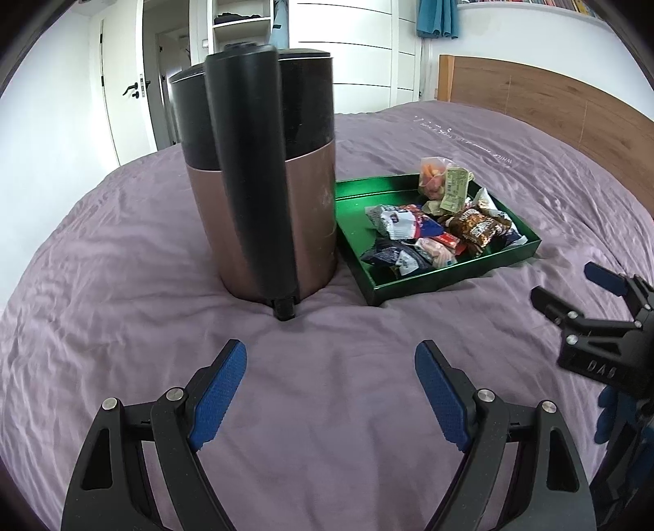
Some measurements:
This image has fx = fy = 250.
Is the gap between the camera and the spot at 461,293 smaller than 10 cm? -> no
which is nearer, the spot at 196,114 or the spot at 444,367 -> the spot at 444,367
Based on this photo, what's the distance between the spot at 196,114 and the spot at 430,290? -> 23.1 cm
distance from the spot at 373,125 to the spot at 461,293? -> 71.3 cm
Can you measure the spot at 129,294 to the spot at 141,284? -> 2.0 cm
